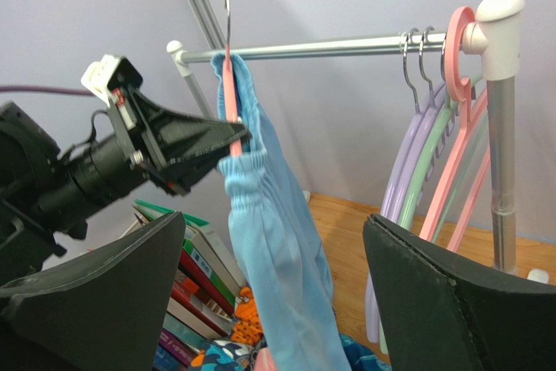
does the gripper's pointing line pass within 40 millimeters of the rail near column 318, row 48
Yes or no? no
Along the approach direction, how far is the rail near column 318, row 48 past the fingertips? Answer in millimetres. 287 millimeters
